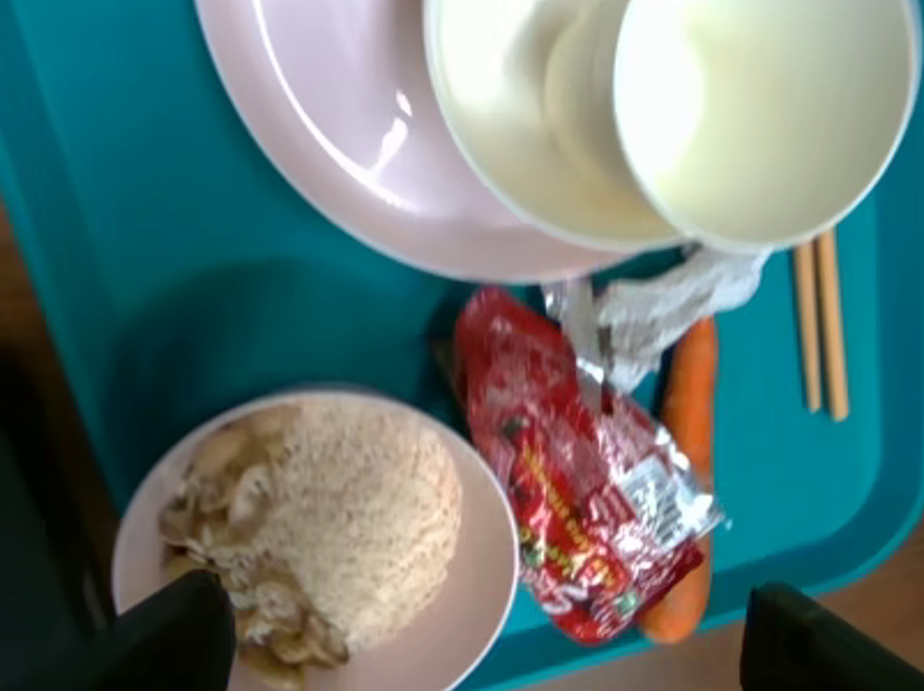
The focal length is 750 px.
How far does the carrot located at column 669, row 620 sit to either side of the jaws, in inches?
Right: 2.7 in
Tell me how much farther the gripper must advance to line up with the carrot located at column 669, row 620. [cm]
13.6 cm
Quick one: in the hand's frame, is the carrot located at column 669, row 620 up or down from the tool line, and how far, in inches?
Down: 5.7 in
